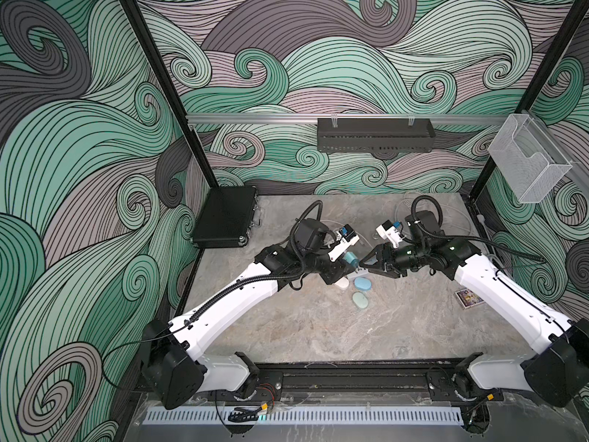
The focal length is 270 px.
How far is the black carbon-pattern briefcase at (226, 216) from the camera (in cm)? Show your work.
Actual span ≈ 22.7 cm
Edges: (198, 216), (255, 216)
Span in pixels = 255 − 198 = 57 px
Depth = focal length × actual span / span in pixels = 270 × 22.7 / 57 = 107.5 cm
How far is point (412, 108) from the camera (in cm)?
96.3
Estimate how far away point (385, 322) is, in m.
0.87
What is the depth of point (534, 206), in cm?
90.7
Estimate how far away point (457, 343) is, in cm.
82.7
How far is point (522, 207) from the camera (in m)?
0.96
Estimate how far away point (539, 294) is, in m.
0.89
